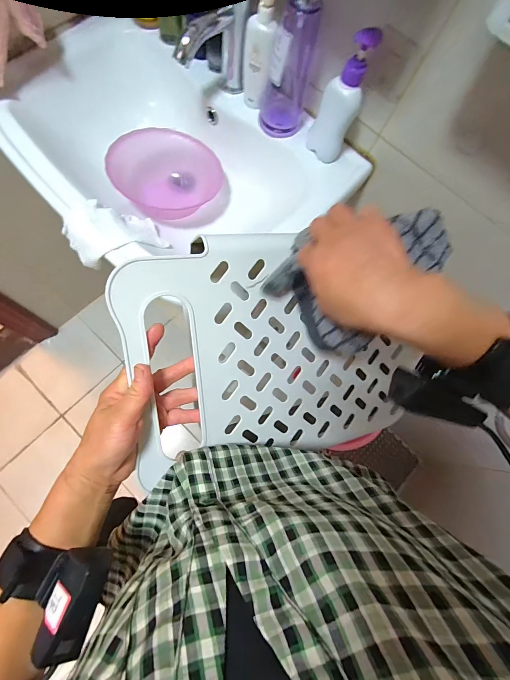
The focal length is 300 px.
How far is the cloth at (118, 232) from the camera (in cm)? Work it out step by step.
Opposite edges: (68, 242), (168, 242)
Real size ≈ 17.0 cm
Apparent size = 168 − 68 = 100 px
Distance = focal length × real size / apparent size = 300 × 17.0 / 100 = 51.0 cm
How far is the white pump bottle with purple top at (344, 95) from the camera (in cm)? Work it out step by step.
Opposite edges: (372, 27), (320, 161)
Real size ≈ 22.0 cm
Apparent size = √((372 − 320)² + (161 − 27)²) = 144 px
Distance = focal length × real size / apparent size = 300 × 22.0 / 144 = 45.8 cm
